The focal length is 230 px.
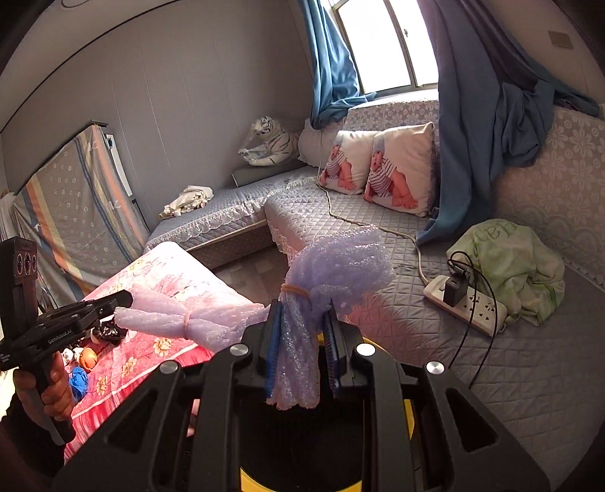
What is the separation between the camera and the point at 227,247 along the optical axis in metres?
1.605

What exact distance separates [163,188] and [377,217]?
219.0 cm

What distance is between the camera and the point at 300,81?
2.136 m

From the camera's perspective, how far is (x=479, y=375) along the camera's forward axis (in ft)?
0.857

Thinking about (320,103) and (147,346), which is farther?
(320,103)

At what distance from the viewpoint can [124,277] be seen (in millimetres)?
658

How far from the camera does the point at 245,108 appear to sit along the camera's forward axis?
6.843 ft

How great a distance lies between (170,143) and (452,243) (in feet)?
8.176

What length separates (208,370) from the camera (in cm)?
6.3

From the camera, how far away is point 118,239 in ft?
5.356

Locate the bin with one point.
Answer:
(408, 413)

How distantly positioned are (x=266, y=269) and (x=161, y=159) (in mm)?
1669

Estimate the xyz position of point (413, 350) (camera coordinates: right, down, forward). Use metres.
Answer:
(0.218, 0.204, 0.385)

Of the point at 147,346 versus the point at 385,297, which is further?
the point at 385,297

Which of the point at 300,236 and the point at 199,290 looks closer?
the point at 199,290

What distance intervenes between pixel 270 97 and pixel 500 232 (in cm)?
244.4

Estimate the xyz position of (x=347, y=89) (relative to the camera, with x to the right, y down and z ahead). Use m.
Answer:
(0.366, -1.280, 1.571)

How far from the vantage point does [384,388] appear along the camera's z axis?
0.057 meters
